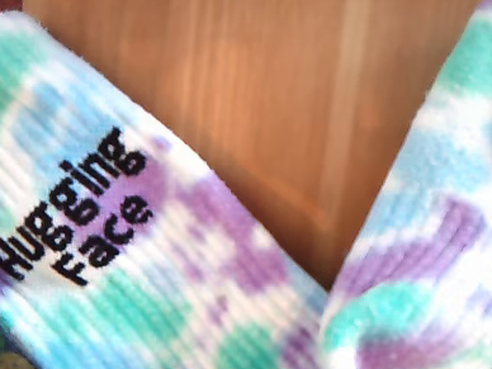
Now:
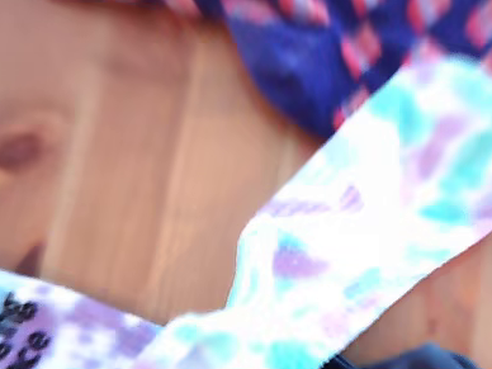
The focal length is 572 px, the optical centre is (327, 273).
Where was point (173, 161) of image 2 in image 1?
out of view
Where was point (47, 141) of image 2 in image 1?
out of view
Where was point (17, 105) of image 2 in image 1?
out of view
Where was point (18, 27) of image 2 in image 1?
out of view
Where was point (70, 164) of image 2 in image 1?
out of view
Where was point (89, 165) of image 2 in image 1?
out of view
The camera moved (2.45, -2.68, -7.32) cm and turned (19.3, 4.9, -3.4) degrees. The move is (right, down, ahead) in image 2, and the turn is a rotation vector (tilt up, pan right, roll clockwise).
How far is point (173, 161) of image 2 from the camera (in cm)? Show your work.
In image 1: out of view, so can't triangulate
Depth by eye ≈ 26.2 cm
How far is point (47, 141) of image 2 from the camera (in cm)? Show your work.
In image 1: out of view, so can't triangulate
Depth by eye ≈ 26.4 cm
